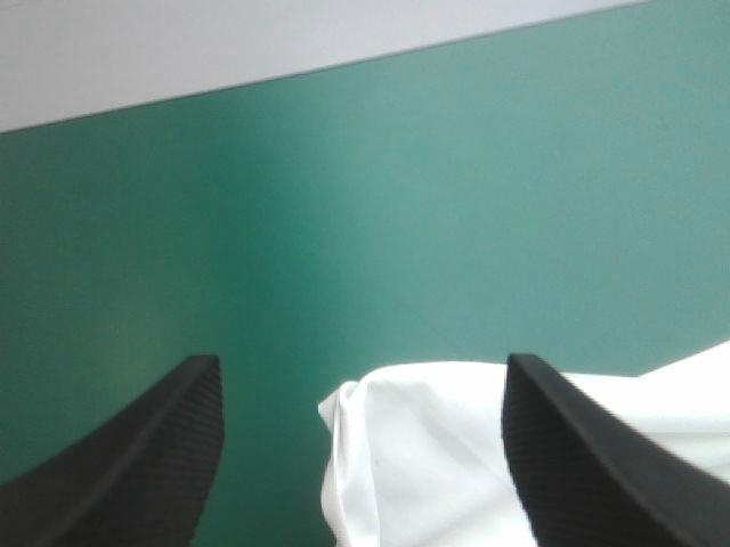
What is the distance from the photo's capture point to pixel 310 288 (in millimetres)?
331

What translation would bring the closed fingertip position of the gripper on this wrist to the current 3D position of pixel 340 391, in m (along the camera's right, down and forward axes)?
(-0.012, 0.045, 0.174)

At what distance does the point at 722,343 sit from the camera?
29.5 centimetres

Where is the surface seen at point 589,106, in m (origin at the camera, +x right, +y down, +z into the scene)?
(0.155, -0.094, 0.385)

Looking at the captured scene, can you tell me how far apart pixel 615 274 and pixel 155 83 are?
343 mm

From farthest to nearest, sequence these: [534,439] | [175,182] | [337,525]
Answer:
1. [175,182]
2. [337,525]
3. [534,439]

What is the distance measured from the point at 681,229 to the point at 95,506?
1.132 feet

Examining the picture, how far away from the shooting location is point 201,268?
0.344m

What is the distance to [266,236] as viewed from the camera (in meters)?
0.352

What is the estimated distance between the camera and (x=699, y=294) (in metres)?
0.310

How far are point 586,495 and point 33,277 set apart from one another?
35.7 centimetres

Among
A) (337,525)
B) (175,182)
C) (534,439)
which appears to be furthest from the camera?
(175,182)

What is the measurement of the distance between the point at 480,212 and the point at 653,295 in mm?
105

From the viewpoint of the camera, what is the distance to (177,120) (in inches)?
16.09

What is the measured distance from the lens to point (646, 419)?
10.98 inches

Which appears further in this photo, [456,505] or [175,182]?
[175,182]

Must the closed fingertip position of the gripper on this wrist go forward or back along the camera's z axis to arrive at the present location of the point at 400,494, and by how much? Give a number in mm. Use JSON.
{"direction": "forward", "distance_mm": 148}

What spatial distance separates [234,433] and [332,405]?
0.052m

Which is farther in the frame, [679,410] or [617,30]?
[617,30]

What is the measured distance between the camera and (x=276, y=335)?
0.318 metres

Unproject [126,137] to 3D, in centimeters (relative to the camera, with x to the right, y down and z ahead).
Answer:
(-16.7, -7.7, 40.4)

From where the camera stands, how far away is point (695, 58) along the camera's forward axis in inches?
15.79

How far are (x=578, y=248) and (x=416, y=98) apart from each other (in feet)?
0.507

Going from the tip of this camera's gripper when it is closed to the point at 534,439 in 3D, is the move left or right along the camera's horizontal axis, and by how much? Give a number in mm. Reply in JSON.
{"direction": "right", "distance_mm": 29}

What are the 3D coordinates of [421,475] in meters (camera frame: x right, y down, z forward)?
(0.029, 0.111, 0.271)

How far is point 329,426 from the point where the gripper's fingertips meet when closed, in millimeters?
179
